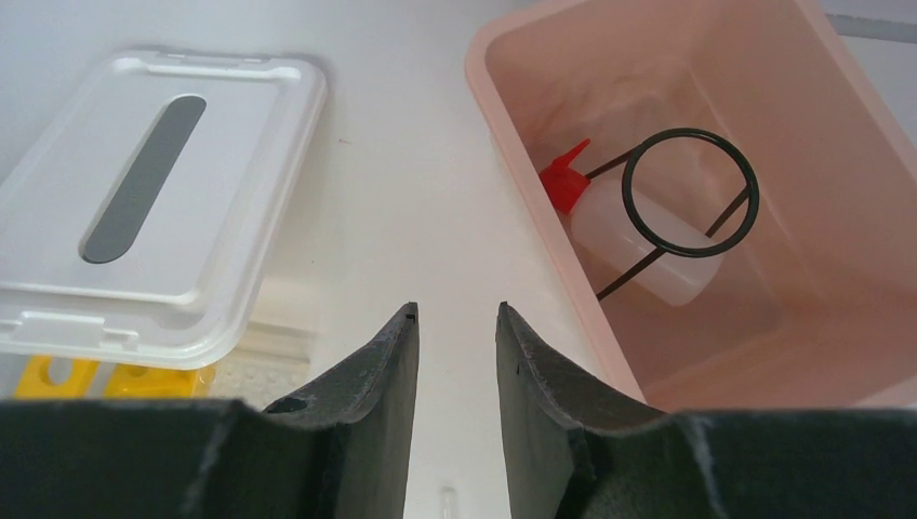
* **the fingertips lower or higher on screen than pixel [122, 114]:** lower
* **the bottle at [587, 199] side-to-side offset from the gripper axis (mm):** right: 99
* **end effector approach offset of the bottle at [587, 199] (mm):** 182
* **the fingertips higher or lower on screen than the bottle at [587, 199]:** lower
